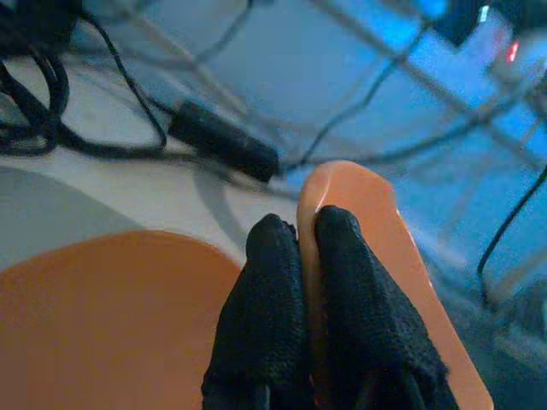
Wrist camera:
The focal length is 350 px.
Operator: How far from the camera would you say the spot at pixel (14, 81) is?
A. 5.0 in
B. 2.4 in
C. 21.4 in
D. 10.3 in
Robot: D
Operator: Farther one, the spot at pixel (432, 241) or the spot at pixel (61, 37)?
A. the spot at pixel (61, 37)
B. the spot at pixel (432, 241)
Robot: B
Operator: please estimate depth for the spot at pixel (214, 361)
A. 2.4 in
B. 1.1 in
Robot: A
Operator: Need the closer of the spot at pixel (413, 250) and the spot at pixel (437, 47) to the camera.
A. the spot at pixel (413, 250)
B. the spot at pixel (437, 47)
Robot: A
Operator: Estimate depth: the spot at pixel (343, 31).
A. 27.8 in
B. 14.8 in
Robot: B
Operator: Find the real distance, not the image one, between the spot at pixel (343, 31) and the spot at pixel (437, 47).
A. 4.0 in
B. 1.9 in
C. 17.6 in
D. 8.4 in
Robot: A
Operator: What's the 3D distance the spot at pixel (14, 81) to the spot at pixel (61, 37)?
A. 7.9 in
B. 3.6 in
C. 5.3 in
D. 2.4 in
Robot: C
